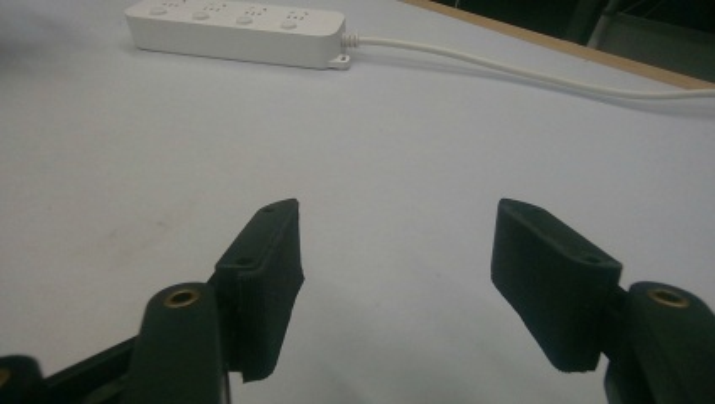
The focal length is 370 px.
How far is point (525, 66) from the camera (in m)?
0.376
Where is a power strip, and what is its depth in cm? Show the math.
Location: (236, 32)
Edge pixels: (128, 20), (342, 41)
Apparent span = sqrt((342 - 128)^2 + (41 - 20)^2) = 215 px
Physical span ≈ 20.1 cm
Depth = focal length * physical span / apparent span = 370 * 20.1 / 215 = 34.6 cm
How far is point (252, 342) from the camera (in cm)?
7.3
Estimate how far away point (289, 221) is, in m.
0.091
